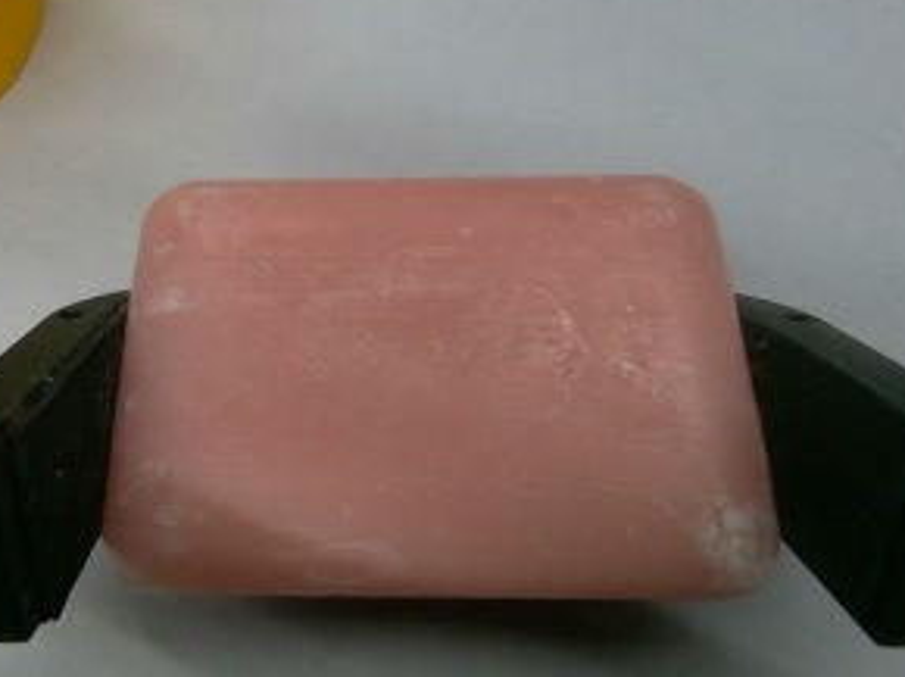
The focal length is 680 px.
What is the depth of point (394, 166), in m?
0.12
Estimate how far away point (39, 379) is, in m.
0.07
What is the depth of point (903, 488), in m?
0.06
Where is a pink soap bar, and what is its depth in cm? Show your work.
Location: (435, 410)
Opposite edges: (120, 388), (750, 388)
Apparent size = 750 - 120 = 630 px
True size ≈ 7.0 cm
Depth = focal length * true size / apparent size = 680 * 7.0 / 630 = 7.6 cm
